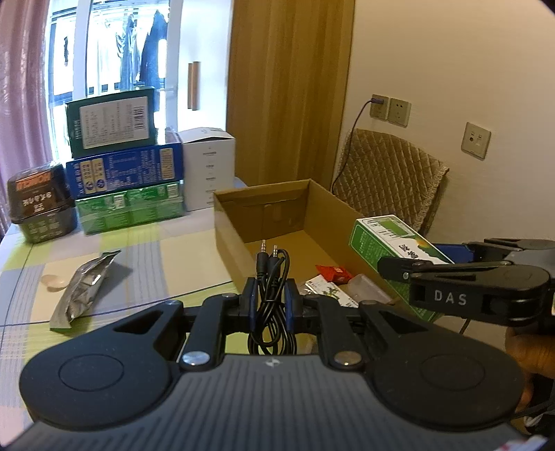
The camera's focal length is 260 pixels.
Find the checked tablecloth and give the pixel.
(145,263)
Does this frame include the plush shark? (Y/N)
N
Can you tell if the cardboard box at (229,222) is closer to the camera than the spot at pixel (484,328)? (Y/N)
Y
Point to a foil pouch, then give the depth in cm.
(81,288), 33.4 centimetres
